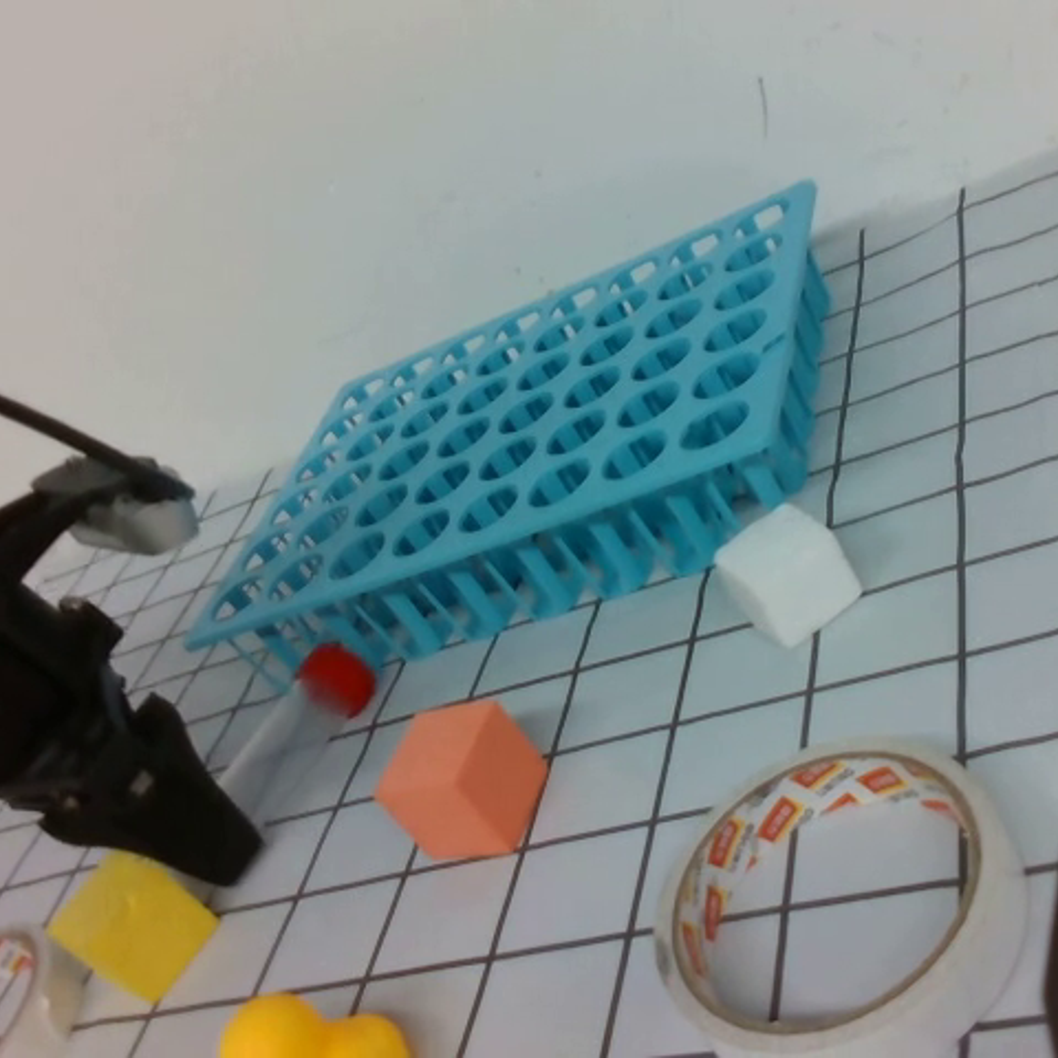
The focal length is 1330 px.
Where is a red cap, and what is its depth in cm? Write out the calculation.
Pixel: (340, 682)
Opposite edges: (305, 662), (372, 696)
Size in the image = √((372 - 305)² + (696 - 662)²) = 75 px
Real size ≈ 2.9 cm
Depth = focal length · real size / size in the image = 1330 · 2.9 / 75 = 51.4 cm
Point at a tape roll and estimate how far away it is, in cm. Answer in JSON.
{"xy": [922, 1015], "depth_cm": 29.1}
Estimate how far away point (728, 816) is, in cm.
35.6
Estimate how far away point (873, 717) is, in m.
0.38
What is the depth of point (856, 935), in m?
0.33
